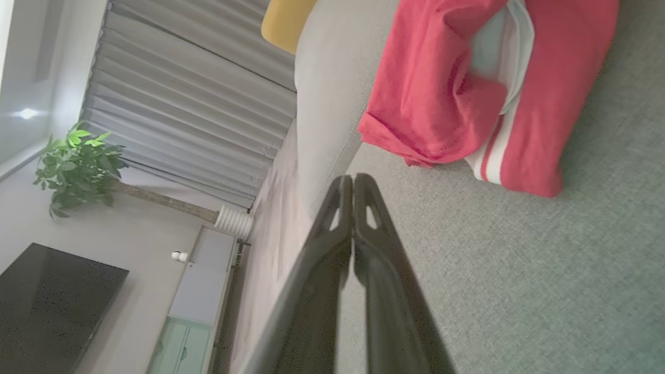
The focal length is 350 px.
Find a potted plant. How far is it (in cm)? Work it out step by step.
Pixel: (80, 169)
Endpoints: (69, 130), (88, 204)
Size in the image = √((88 − 69)² + (204 − 130)²) = 76 px
True size ≈ 71.7 cm
Distance = focal length × true size ÷ size in the image = 350 × 71.7 ÷ 76 = 330.2 cm
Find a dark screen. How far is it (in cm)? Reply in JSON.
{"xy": [21, 312], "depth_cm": 206.9}
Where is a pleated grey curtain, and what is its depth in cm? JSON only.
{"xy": [195, 53], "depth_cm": 360.8}
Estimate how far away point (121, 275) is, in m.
2.651
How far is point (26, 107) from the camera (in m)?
3.029
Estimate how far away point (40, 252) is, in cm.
247.5
